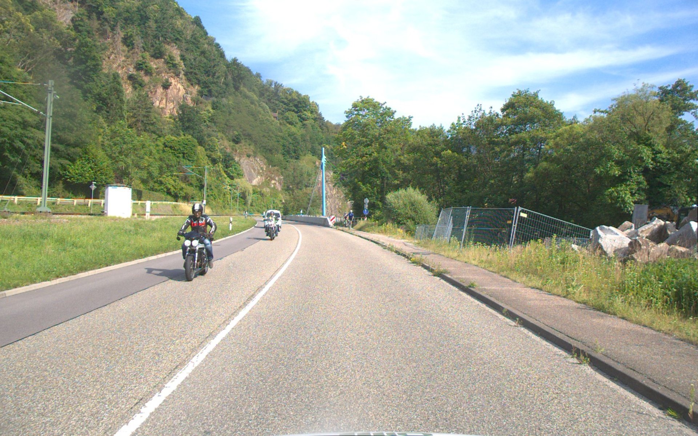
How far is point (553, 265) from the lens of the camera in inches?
537

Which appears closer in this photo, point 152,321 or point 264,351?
point 264,351

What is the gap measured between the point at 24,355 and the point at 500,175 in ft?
165

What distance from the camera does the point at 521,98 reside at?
52.2m

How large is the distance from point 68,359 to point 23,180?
63.5 m

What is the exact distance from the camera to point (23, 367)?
585cm

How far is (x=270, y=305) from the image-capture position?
1001cm

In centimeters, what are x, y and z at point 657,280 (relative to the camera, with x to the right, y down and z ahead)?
(472, 98, 915)

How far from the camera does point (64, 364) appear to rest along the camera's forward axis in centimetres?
597

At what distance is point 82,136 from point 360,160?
31395 mm

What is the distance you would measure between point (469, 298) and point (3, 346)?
24.8 ft

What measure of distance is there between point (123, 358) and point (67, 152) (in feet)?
210

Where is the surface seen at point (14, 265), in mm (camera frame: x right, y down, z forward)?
(-7034, 1015, 12150)

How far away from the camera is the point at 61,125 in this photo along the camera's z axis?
203 feet

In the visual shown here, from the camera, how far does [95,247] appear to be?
17604 millimetres

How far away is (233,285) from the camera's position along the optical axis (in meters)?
12.7

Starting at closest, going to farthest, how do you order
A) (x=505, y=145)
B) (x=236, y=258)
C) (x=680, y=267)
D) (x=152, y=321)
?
(x=152, y=321) → (x=680, y=267) → (x=236, y=258) → (x=505, y=145)

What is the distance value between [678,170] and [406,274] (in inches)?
1105

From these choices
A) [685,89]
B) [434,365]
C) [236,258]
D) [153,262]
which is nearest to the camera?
[434,365]

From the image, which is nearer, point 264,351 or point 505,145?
point 264,351

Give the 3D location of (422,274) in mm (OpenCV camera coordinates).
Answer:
(1813, 1517, 15584)

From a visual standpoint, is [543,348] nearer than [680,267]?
Yes

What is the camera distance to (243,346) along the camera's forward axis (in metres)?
6.89
